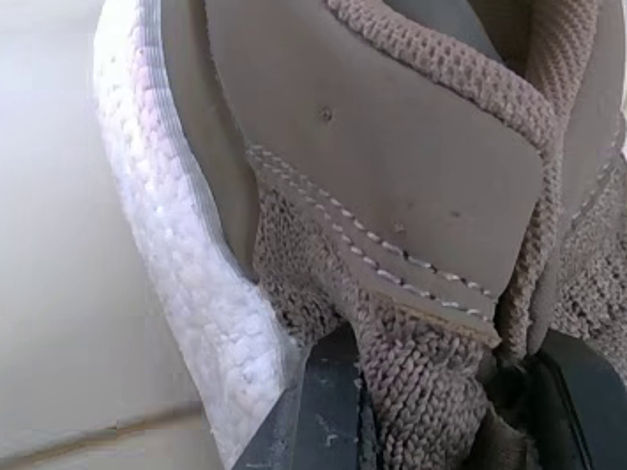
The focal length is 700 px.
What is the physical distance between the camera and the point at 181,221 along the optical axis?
0.375 feet

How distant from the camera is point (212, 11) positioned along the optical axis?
0.091 m

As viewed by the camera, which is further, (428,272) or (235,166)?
(235,166)

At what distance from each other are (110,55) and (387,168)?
77 mm

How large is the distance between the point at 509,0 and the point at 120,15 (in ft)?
0.234

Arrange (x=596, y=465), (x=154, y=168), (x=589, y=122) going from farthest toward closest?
1. (x=154, y=168)
2. (x=589, y=122)
3. (x=596, y=465)

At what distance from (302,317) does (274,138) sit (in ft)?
0.085

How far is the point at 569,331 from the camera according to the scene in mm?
100

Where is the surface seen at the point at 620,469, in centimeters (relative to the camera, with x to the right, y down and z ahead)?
(2.9, 2.2, 6.2)

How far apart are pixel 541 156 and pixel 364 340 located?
0.091 ft

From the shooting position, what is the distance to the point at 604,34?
8.9 centimetres

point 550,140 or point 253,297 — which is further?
point 253,297

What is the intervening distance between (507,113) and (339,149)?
0.061 ft

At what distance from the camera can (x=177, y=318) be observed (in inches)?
4.66

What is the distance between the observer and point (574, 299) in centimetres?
10.3

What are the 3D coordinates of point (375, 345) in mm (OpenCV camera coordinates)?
(7, 12, 75)

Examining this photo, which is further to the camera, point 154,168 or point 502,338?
point 154,168

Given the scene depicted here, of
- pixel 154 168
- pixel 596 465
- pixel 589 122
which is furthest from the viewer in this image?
pixel 154 168

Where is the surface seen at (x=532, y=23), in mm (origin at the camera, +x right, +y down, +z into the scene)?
(29, -28, 91)

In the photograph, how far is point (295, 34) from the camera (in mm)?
80

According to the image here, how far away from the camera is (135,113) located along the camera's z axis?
124 millimetres

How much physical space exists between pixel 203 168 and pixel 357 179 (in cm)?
4.1

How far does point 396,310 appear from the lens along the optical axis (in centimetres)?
7.4
